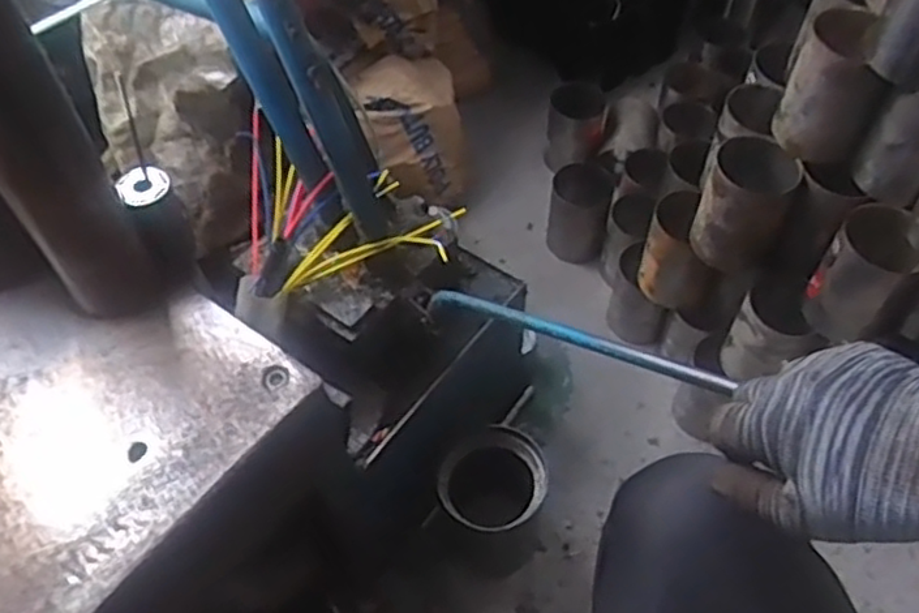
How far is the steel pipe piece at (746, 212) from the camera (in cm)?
89.9
